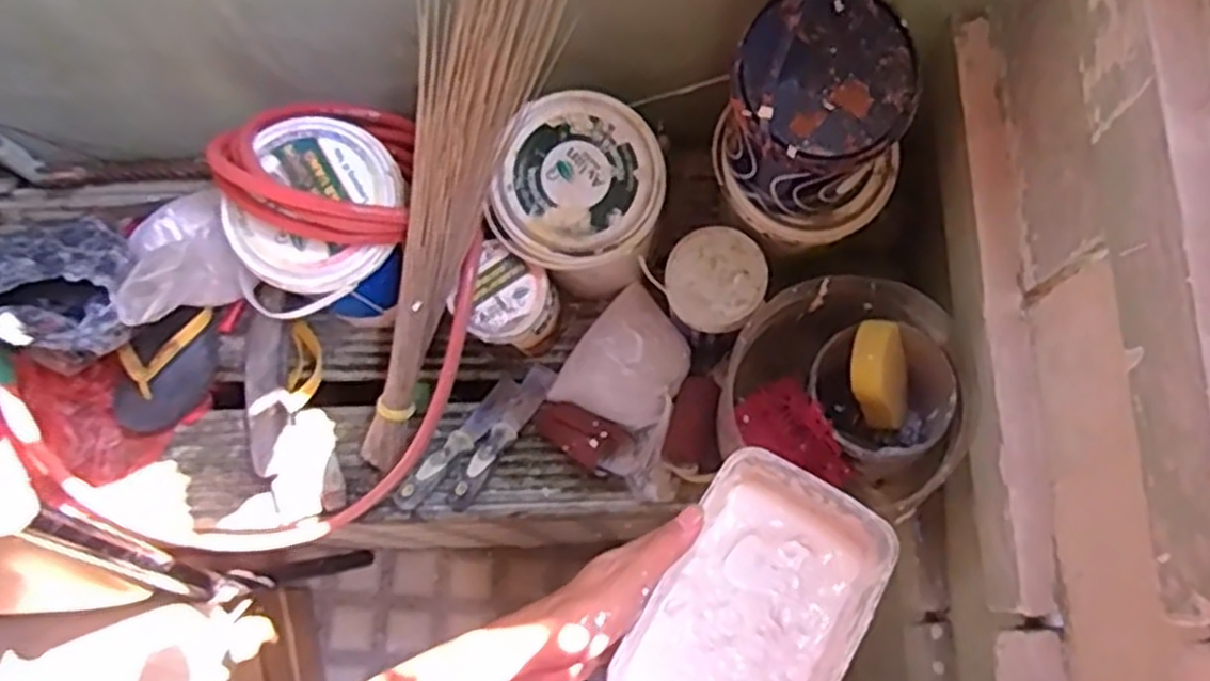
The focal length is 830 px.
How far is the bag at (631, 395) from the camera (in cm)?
98.4
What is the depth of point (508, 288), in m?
0.887
